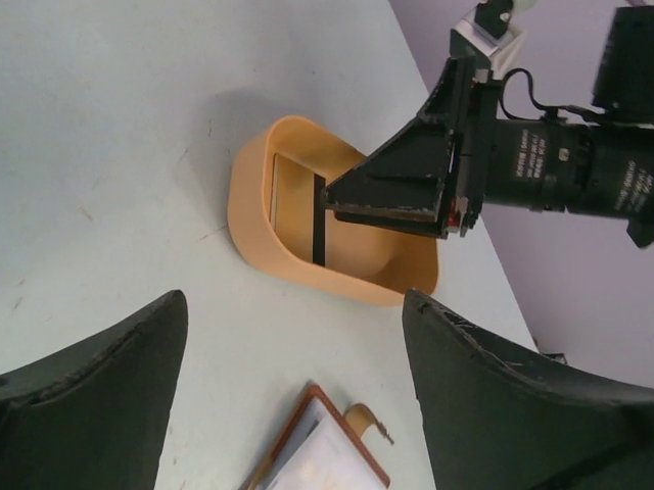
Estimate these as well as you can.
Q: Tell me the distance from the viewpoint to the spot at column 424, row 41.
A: It's roughly 58.4 centimeters from the lens.
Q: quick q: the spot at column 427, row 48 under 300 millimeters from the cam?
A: No
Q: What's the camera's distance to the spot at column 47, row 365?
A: Depth: 8.1 centimeters.
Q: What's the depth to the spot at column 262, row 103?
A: I'd estimate 32.5 centimeters.
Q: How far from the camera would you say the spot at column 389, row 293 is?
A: That's 31.7 centimeters.
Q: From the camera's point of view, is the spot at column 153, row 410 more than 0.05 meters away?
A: Yes
